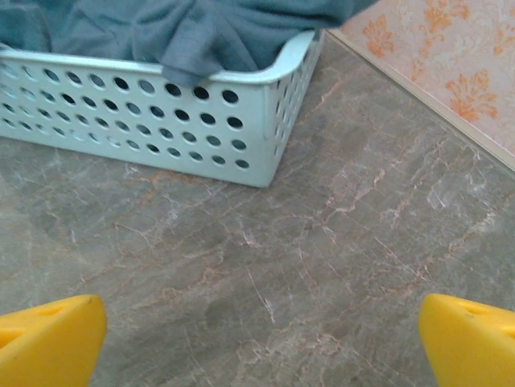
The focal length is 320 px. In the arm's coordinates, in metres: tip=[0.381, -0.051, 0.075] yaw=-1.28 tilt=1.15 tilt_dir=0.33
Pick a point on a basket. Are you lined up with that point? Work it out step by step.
Basket: pixel (241, 78)
Spot straight below the gripper: (273, 357)
Gap right in the image: about -0.006 m
Gap up in the image: about 0.087 m
Image right, in the arm's axes = (cos(yaw), sin(yaw)) = (cos(-1.28), sin(-1.28)) = (0.287, -0.958)
Image up, in the arm's axes = (-sin(yaw), cos(yaw)) = (0.958, 0.287)
Move = gap right * image right + gap up * image up = -0.006 * (0.287, -0.958) + 0.087 * (0.958, 0.287) = (0.082, 0.031) m
Target = tip + move = (0.381, -0.051) + (0.082, 0.031) = (0.463, -0.020) m
Distance to move = sqrt(0.082^2 + 0.031^2) = 0.088 m
Lined up (within 0.02 m)? 0.088 >= 0.02, so no
